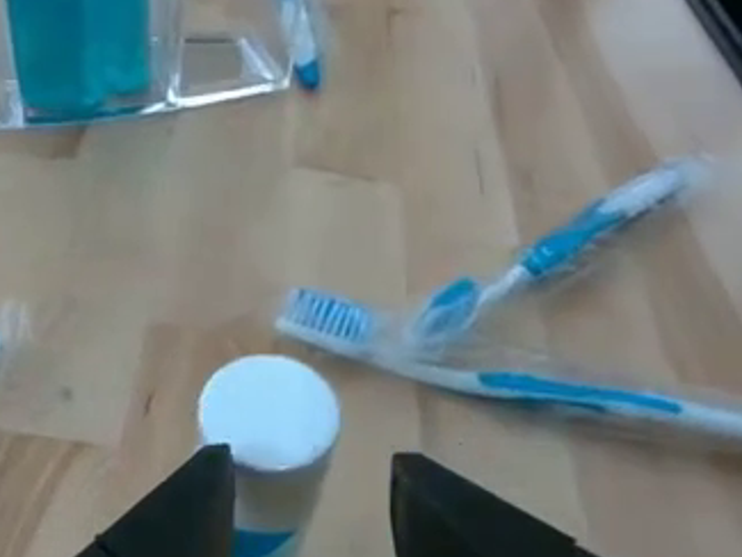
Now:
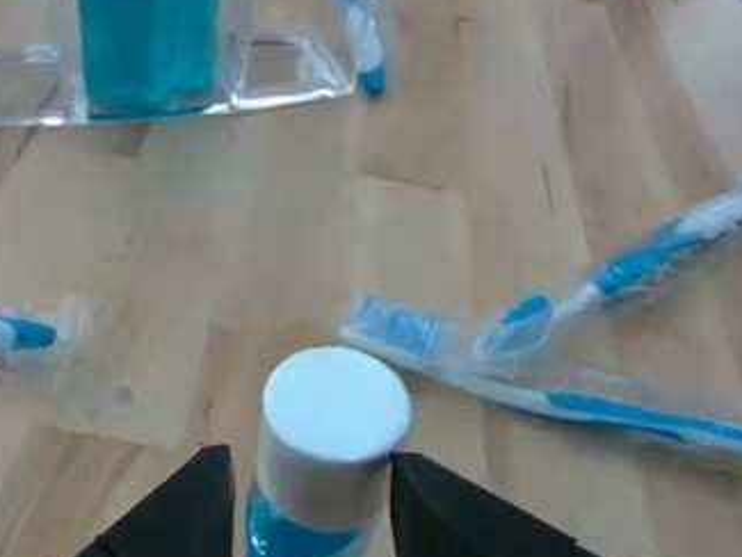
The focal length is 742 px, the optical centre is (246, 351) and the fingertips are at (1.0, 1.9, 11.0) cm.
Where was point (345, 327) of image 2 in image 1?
[281, 318]
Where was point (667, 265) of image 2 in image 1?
[591, 245]
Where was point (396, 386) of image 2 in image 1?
[323, 391]
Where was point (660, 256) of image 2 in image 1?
[585, 236]
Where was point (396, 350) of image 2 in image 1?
[330, 338]
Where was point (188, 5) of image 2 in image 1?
[118, 7]
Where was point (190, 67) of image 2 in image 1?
[124, 68]
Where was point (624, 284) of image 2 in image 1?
[550, 264]
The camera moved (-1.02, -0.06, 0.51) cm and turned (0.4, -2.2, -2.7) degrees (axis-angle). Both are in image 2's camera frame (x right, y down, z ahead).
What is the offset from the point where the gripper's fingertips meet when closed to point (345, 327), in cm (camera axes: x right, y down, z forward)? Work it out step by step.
In image 1: (281, 318)
Lens distortion: small
Corrected for the turn = (281, 318) rotated by (-0.4, 2.2, 2.7) degrees = (311, 325)
Shift in x = 311 - 345 = -34 px
Pixels from centre = 311 - 246 = 65 px
Depth = (focal length * move right - pixels from centre * move ahead) / shift = (742 * (-1.02) - 65 * 0.51) / (-34) = (-756.84 - 33.15) / (-34) = -789.99 / (-34) = 23.2 cm
Right of the camera = (x - centre x) * depth / focal length = (345 - 246) * 23.2 / 742 = 3.1 cm
Down from the camera = (y - centre y) * depth / focal length = (327 - 351) * 23.2 / 742 = -0.8 cm
Offset = (right, down, depth) - fingertips = (3.1, -0.8, 23.2) - (1.0, 1.9, 11.0) = (2.1, -2.7, 12.2) cm
Would the fingertips close on that exact spot? no
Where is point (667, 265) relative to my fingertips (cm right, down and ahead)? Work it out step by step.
In image 1: (591, 245)
Lens distortion: small
Corrected for the turn = (591, 245) rotated by (-0.4, 2.2, 2.7) degrees = (631, 266)
Shift in x = 631 - 667 = -36 px
Pixels from centre = 631 - 246 = 385 px
Depth = (focal length * move right - pixels from centre * move ahead) / shift = (742 * (-1.02) - 385 * 0.51) / (-36) = (-756.84 - 196.35) / (-36) = -953.19 / (-36) = 26.5 cm
Right of the camera: about 15.2 cm
Down from the camera: about -3.1 cm
Offset = (right, down, depth) - fingertips = (15.2, -3.1, 26.5) - (1.0, 1.9, 11.0) = (14.2, -5.0, 15.5) cm
Would the fingertips close on that exact spot? no
